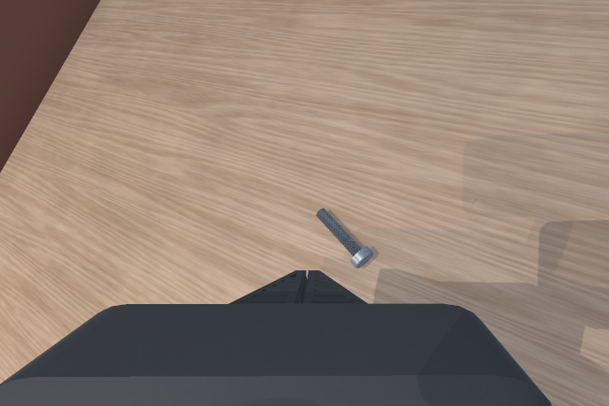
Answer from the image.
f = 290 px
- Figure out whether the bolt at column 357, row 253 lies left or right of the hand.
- For the bolt at column 357, row 253, it's right.
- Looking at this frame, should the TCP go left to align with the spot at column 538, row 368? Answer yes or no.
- no
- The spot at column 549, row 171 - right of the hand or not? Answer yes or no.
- yes
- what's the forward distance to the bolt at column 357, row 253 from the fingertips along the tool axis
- Around 5.6 cm forward.
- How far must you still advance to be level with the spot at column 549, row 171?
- Roughly 5.7 cm.
